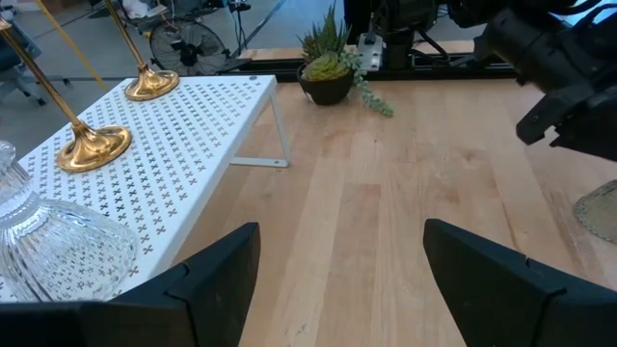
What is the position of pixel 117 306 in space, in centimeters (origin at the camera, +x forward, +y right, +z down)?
(4.1, -2.6, 1.7)

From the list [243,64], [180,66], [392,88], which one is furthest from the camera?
[180,66]

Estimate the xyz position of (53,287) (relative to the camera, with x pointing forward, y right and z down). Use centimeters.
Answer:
(17.5, -14.6, 6.3)

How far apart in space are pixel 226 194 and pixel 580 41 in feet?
1.364

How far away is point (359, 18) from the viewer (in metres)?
0.716

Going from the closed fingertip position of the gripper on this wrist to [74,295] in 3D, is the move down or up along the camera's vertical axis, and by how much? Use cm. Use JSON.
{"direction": "down", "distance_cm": 5.0}

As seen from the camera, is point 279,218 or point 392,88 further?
point 392,88

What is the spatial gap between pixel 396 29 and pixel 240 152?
0.351 metres

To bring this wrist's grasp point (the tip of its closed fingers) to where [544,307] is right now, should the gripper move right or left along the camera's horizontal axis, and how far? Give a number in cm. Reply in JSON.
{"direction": "right", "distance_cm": 3.4}

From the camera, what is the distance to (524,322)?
0.063 m

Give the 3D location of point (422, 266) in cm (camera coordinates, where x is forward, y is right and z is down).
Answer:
(31.9, 11.4, 9.2)

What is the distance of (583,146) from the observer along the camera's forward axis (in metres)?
0.272

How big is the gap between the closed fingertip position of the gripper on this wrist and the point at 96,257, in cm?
16.0

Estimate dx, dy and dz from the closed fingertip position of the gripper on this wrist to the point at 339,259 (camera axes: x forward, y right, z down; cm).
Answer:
(22.6, 2.1, 7.0)

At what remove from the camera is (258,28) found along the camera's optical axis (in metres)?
3.419

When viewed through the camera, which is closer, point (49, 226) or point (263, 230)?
point (49, 226)

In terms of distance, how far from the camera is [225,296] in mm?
75

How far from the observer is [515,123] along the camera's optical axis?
46.5 cm

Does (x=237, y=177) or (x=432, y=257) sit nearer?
(x=432, y=257)

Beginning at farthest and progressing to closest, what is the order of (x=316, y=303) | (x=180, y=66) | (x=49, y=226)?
(x=180, y=66) → (x=316, y=303) → (x=49, y=226)

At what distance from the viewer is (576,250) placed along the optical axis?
31.0 cm

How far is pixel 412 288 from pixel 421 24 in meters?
0.461

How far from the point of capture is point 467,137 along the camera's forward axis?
1.499ft

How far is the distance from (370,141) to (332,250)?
200 mm

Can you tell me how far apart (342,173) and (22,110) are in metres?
3.517

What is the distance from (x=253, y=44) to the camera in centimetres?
311.1

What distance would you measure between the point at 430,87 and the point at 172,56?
2.232m
